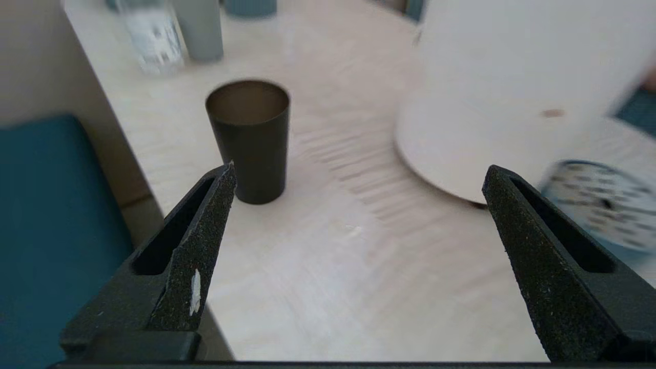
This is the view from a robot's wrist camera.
dark brown-black cup pixel = [249, 137]
